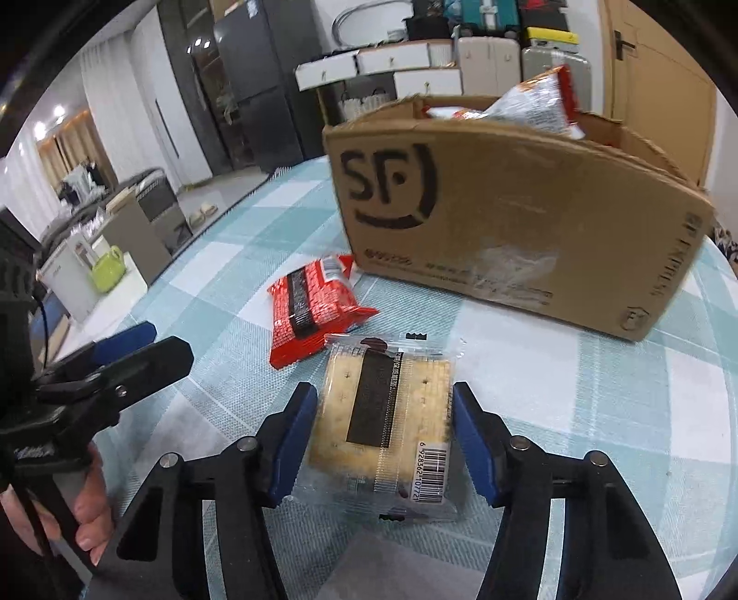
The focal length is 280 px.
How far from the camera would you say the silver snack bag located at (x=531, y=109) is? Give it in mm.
105 millimeters
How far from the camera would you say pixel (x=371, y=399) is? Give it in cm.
11.4 centimeters
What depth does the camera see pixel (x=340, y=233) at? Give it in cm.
26.4 centimeters
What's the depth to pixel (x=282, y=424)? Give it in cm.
8.1 centimeters
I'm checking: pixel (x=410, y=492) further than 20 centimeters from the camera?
no
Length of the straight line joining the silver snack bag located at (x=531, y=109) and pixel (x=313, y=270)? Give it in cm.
16.6 centimeters
